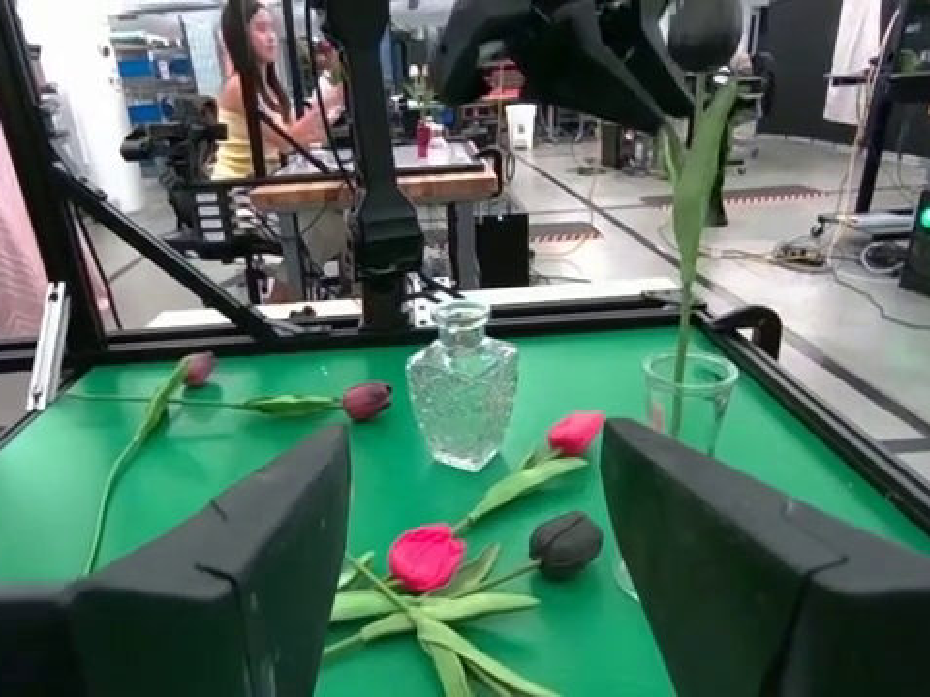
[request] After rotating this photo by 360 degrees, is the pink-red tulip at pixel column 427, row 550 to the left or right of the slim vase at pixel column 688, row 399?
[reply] left
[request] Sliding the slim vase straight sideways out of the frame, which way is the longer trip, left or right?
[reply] left
